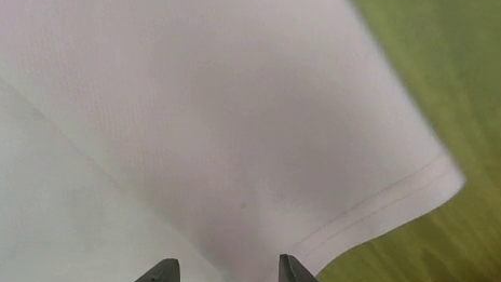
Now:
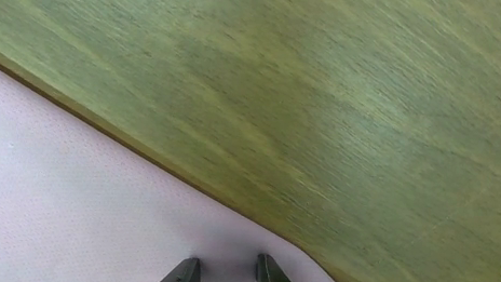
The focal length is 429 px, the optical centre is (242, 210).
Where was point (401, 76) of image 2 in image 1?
out of view
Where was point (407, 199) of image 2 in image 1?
[490, 21]
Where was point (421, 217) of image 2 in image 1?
[494, 44]
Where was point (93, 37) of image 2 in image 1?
out of view
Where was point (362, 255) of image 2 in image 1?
[434, 70]
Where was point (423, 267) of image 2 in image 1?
[478, 96]
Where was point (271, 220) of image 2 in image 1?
[370, 11]
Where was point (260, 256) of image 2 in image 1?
on the gripper
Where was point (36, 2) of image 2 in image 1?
out of view
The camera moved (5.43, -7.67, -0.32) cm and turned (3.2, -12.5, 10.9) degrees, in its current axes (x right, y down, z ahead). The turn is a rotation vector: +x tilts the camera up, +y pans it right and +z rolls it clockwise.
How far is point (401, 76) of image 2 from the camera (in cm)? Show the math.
Match in image 1: out of view, so can't triangulate
Depth ≈ 12.6 cm
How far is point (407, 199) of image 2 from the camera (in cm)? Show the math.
Match in image 1: (490, 21)
Lens distortion: small
Without the rotation = (490, 21) rotated by (-3.2, 12.5, -10.9) degrees = (578, -36)
Disparity in y = -36 - 199 = -235 px
Pixels from centre = -36 - 210 = -246 px
Depth = (focal length × move down - pixels from centre × move ahead) / disparity = (429 × (-7.67) - (-246) × (-0.32)) / (-235) = (-3290.43 - 78.72) / (-235) = -3369.15 / (-235) = 14.3 cm
